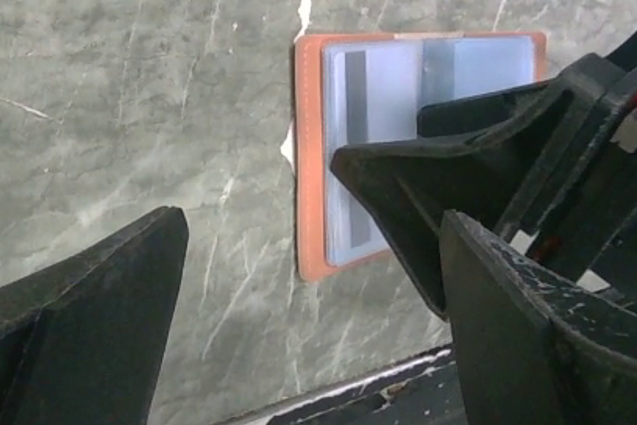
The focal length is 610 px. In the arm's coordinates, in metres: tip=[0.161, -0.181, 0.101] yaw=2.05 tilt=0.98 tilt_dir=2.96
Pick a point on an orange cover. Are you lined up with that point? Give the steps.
Orange cover: at (311, 233)
Going straight down, the gripper lands at: (165, 172)
Offset right in the picture ~ 0.064 m
Offset up in the picture ~ -0.035 m
Picture right, in the arm's axes = (cos(yaw), sin(yaw)) = (cos(2.05), sin(2.05)) = (-0.461, 0.887)
Picture up, in the arm's axes = (-sin(yaw), cos(yaw)) = (-0.887, -0.461)
Move = offset right * picture right + offset up * picture up = 0.064 * (-0.461, 0.887) + (-0.035) * (-0.887, -0.461) = (0.002, 0.073) m
Target = tip + move = (0.161, -0.181) + (0.002, 0.073) = (0.163, -0.108) m
Distance to move = sqrt(0.002**2 + 0.073**2) = 0.073 m
Lined up (within 0.02 m)? 0.073 >= 0.02, so no
